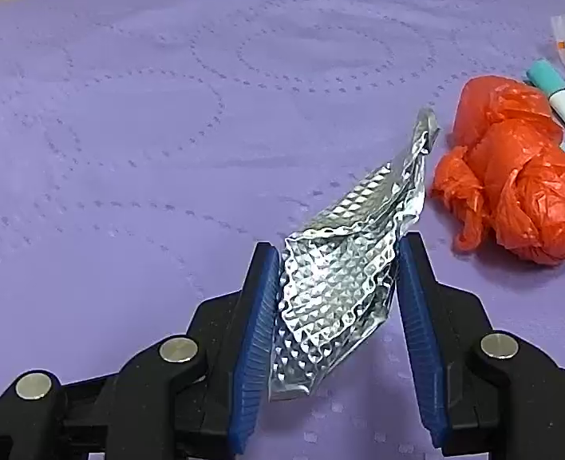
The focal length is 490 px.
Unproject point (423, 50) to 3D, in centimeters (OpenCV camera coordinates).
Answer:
(9.1, -11.5, 29.3)

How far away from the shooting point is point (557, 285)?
162 millimetres

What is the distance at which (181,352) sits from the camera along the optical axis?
84mm

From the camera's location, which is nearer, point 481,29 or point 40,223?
point 40,223

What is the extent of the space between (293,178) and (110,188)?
8.2 centimetres

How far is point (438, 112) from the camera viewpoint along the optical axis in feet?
0.796

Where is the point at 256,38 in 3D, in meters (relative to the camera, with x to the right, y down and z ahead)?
(-0.019, -0.127, 0.310)

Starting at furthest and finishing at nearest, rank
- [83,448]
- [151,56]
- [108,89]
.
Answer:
[151,56] → [108,89] → [83,448]

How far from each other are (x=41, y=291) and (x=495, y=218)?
16.8 cm

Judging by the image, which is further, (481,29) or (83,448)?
(481,29)

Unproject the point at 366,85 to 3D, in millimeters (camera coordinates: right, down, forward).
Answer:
(47, -81, 264)

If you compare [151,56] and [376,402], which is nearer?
[376,402]

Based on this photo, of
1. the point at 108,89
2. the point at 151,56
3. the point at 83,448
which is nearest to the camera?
the point at 83,448

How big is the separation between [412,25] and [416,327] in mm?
292

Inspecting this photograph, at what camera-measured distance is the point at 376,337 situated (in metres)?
0.156

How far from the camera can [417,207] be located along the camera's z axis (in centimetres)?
13.1

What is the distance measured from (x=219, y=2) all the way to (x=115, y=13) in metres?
0.088

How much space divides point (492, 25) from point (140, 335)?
324 millimetres

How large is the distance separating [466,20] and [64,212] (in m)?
0.308

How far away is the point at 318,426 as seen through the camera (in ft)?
0.446

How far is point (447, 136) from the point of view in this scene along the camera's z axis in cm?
22.7

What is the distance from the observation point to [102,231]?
0.192 metres

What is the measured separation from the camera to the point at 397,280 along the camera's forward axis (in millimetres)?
120
